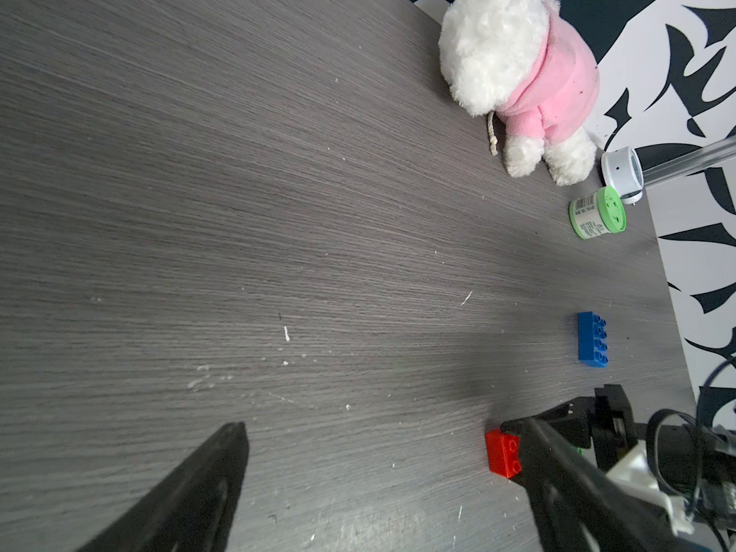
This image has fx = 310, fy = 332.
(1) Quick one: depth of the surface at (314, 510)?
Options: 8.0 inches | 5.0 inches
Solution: 8.0 inches
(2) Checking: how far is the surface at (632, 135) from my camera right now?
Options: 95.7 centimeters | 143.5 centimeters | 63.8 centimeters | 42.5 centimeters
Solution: 63.8 centimeters
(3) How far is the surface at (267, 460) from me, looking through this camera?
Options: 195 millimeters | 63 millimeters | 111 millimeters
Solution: 195 millimeters
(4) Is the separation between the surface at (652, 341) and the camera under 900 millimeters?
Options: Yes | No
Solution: Yes
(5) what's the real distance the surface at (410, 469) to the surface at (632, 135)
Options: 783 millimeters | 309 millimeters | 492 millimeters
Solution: 783 millimeters
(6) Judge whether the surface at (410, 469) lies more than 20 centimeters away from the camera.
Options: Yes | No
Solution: Yes
